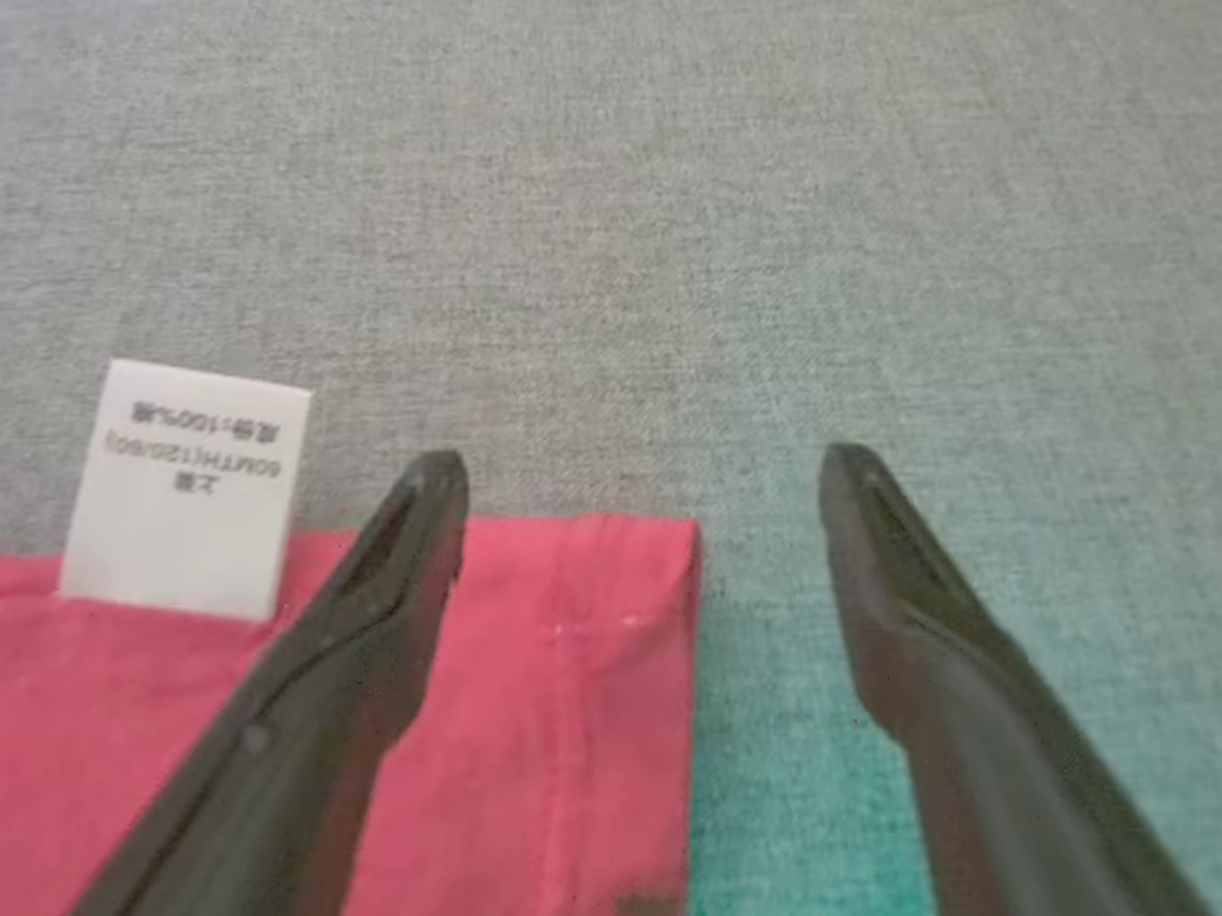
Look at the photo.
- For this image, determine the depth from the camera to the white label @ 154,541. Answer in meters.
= 0.119
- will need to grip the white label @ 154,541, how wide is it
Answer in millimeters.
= 28
